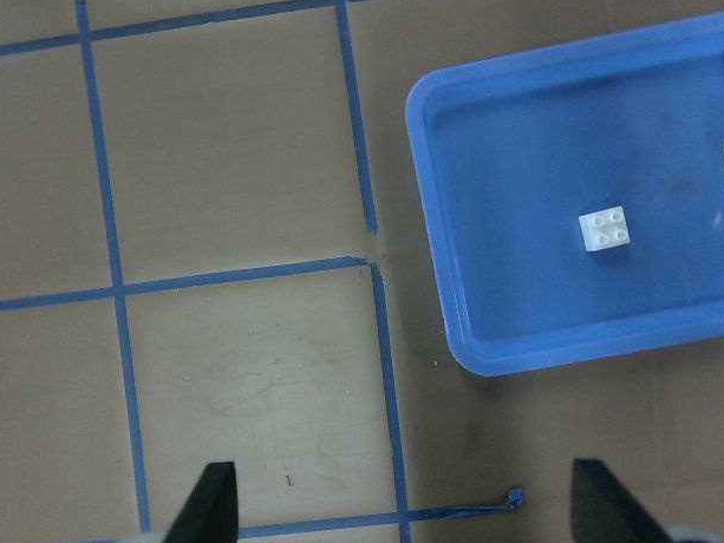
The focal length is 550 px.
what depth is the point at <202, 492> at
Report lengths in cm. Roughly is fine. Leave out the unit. 13
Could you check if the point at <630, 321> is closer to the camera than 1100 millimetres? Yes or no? Yes.
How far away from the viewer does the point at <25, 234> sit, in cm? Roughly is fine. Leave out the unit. 52
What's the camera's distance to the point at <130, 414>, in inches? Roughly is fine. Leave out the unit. 20
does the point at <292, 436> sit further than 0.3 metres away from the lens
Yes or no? Yes.
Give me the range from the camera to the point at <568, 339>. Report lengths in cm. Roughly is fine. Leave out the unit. 49
